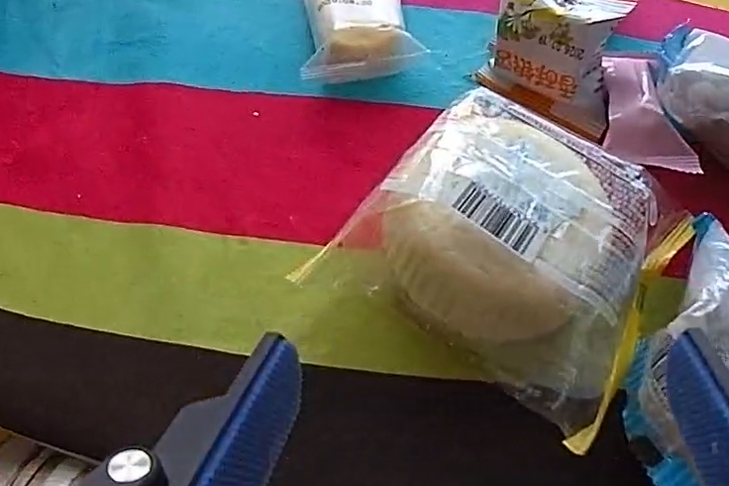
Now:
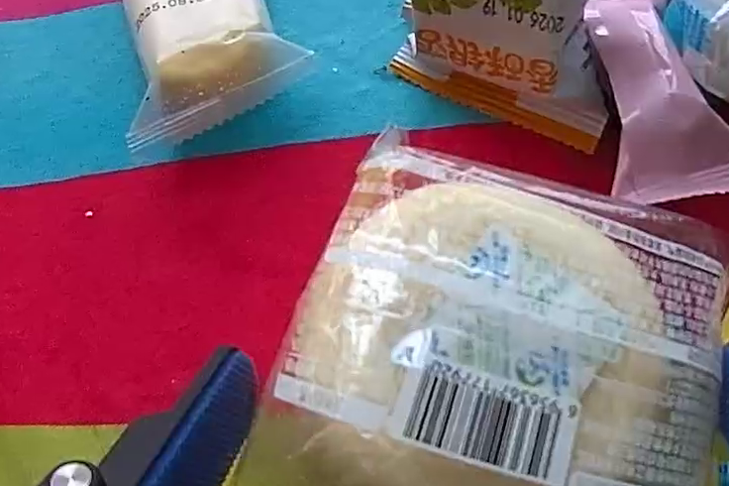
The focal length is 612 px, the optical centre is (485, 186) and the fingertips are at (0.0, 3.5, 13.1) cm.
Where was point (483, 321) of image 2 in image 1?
[507, 172]
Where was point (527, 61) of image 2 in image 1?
[559, 76]
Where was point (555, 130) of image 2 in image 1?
[571, 129]
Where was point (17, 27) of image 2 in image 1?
out of view
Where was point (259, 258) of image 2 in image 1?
[367, 161]
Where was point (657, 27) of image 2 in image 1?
[645, 73]
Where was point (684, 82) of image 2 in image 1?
[654, 104]
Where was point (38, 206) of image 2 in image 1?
[215, 102]
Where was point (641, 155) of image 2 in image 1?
[617, 138]
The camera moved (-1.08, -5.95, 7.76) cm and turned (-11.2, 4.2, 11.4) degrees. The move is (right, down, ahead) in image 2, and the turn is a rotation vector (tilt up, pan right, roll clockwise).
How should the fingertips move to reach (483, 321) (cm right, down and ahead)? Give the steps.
Same point in image 1: (507, 172)
Lens distortion: small
Corrected for the turn = (507, 172) rotated by (11.2, -4.2, -11.4) degrees = (447, 51)
Disparity in y = 51 - 321 = -270 px
Pixels from centre = 51 - 186 = -135 px
Depth = (focal length · move down - pixels from centre · move ahead) / disparity = (612 · (-5.95) - (-135) · 7.76) / (-270) = (-3641.4 - (-1047.6)) / (-270) = -2593.8 / (-270) = 9.6 cm
Right of the camera = (x - centre x) · depth / focal length = (483 - 485) · 9.6 / 612 = 0.0 cm
Down from the camera = (y - centre y) · depth / focal length = (321 - 186) · 9.6 / 612 = 2.1 cm
From the fingertips = (right, down, depth) - fingertips = (0.0, 2.1, 9.6) - (0.0, 3.5, 13.1) = (0.0, -1.4, -3.5) cm
Would closing now pinch that exact spot? no
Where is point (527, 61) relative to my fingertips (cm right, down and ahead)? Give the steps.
Same point in image 1: (559, 76)
Lens distortion: small
Corrected for the turn = (559, 76) rotated by (11.2, -4.2, -11.4) degrees = (480, -61)
Disparity in y = -61 - 61 = -122 px
Pixels from centre = -61 - 186 = -247 px
Depth = (focal length · move down - pixels from centre · move ahead) / disparity = (612 · (-5.95) - (-247) · 7.76) / (-122) = (-3641.4 - (-1916.72)) / (-122) = -1724.68 / (-122) = 14.1 cm
Right of the camera = (x - centre x) · depth / focal length = (527 - 485) · 14.1 / 612 = 1.0 cm
Down from the camera = (y - centre y) · depth / focal length = (61 - 186) · 14.1 / 612 = -2.9 cm
From the fingertips = (right, down, depth) - fingertips = (1.0, -2.9, 14.1) - (0.0, 3.5, 13.1) = (1.0, -6.4, 1.0) cm
Would closing now pinch that exact spot? no
